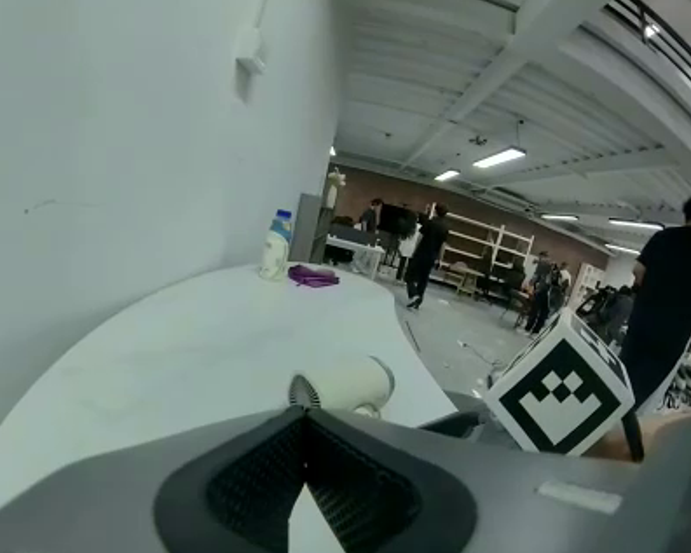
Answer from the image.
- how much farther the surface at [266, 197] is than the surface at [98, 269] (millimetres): 679
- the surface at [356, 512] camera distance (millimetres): 73
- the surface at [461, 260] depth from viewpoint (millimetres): 5338
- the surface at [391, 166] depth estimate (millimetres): 4970
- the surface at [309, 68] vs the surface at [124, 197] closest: surface at [124, 197]
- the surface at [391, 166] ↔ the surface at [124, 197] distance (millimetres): 5231
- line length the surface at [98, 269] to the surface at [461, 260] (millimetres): 5763
